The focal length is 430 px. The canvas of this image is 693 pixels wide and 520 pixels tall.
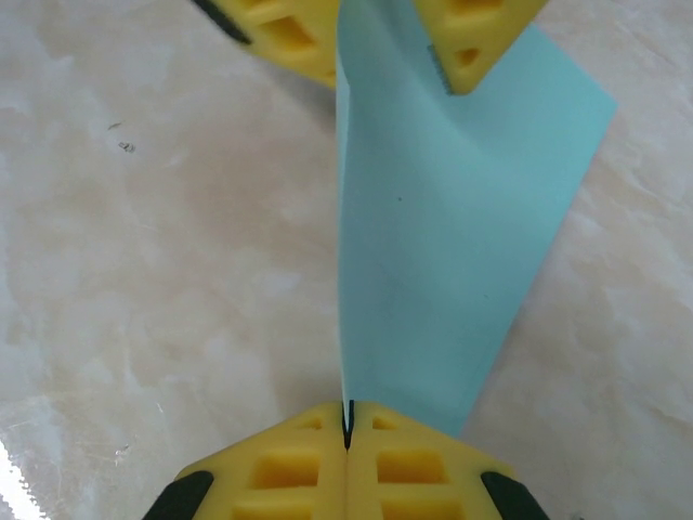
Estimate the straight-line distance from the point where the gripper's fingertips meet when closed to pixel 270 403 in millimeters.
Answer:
33

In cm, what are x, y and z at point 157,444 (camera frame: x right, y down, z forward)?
(-5.0, 4.7, 11.1)

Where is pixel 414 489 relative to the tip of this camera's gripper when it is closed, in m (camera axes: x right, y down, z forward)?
(0.009, -0.004, -0.034)

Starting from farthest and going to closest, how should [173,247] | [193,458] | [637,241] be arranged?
[637,241]
[173,247]
[193,458]

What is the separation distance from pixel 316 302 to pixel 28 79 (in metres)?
0.129

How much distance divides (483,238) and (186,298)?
0.095 m

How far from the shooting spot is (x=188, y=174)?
0.141 meters

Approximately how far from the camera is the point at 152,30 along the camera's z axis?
0.530ft

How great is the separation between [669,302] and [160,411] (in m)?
0.166

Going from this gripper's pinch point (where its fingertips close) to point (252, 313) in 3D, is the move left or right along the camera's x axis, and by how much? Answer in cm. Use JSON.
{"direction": "left", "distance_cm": 2.8}

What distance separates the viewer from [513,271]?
0.457 ft

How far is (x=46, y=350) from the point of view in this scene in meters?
0.116

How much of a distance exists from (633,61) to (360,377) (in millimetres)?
188

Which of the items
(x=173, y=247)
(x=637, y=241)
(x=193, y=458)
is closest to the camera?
(x=193, y=458)

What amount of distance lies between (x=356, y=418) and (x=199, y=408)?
2.15 inches

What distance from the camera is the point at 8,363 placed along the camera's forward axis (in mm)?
113

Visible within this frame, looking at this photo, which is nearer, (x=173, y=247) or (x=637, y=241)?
(x=173, y=247)

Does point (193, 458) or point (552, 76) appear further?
point (552, 76)

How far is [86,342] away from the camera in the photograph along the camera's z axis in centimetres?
11.8

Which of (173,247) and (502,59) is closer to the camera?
(173,247)

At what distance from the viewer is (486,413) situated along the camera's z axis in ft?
0.406

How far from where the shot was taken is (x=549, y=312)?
0.138 m

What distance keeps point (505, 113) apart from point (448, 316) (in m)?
0.080

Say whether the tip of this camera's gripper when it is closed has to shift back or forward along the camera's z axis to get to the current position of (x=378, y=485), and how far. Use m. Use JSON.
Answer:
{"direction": "back", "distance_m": 0.033}

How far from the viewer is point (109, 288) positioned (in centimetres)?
12.4

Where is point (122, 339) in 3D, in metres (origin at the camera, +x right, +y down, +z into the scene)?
(-0.063, 0.021, 0.119)

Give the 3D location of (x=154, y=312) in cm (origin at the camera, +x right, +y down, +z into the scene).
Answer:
(-5.6, 1.4, 12.3)
